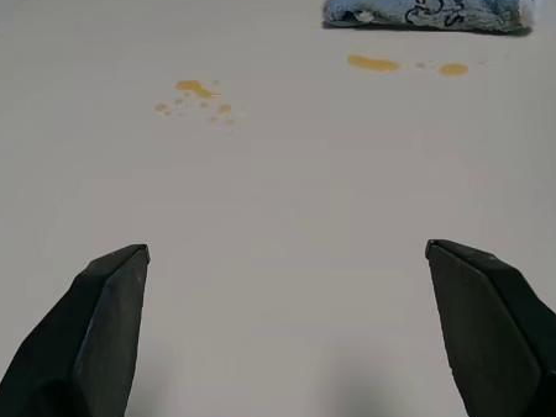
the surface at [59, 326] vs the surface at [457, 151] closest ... The surface at [59, 326].
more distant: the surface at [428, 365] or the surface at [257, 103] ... The surface at [257, 103].
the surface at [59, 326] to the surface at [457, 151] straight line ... 24.5 centimeters.
